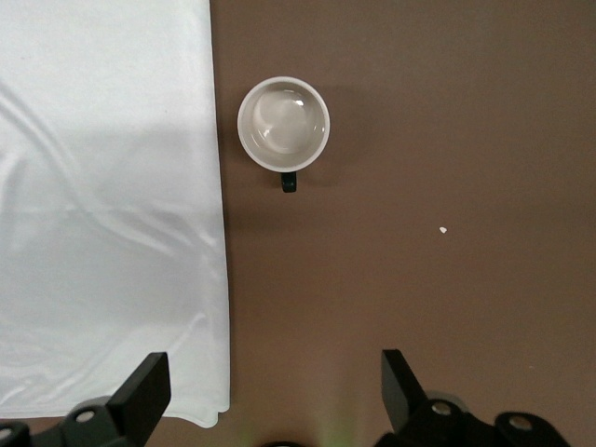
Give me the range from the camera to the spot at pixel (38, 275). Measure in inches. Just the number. 20.5
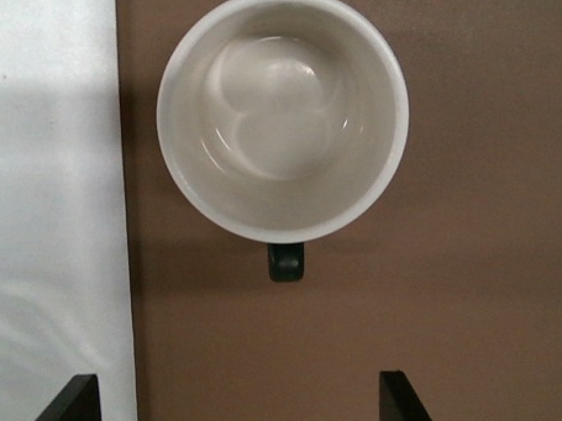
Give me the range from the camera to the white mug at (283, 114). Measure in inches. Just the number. 10.3
